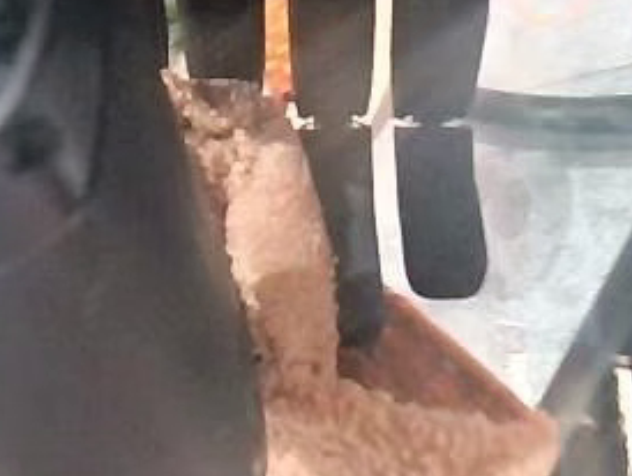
Measured from the camera, the farther of the point at (128, 232) and the point at (204, 93) is the point at (204, 93).
Looking through the camera, the point at (137, 38) is about 0.060 meters away.
In this photo, of the point at (28, 299) and the point at (480, 259), the one closer to the camera is the point at (28, 299).
Along the camera's viewing axis, the point at (139, 239) is 0.062 meters out.
In camera coordinates, the point at (162, 199) has a depth of 0.064 meters.
